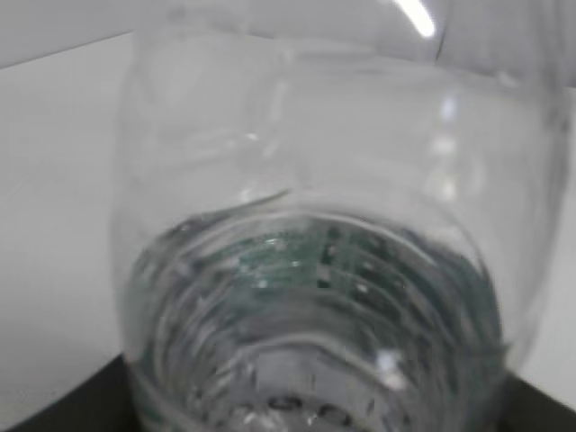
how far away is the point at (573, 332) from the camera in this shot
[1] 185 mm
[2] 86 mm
1
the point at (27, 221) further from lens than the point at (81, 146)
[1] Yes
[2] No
2
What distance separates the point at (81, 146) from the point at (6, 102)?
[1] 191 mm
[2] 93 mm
2
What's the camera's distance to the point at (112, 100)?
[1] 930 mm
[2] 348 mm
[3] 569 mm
2
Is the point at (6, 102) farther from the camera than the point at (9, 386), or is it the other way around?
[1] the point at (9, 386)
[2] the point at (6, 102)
2
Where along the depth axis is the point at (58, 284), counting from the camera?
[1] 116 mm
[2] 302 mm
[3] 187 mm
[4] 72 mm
3
